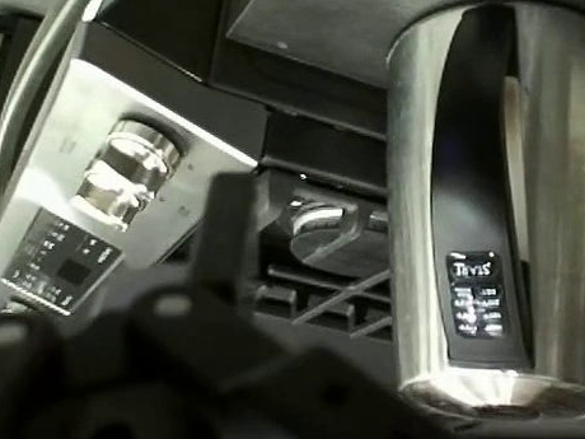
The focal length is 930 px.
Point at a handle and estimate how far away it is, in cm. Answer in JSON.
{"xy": [472, 213], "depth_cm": 43.3}
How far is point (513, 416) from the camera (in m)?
0.507
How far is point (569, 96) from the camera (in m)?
0.532
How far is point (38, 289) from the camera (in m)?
0.972
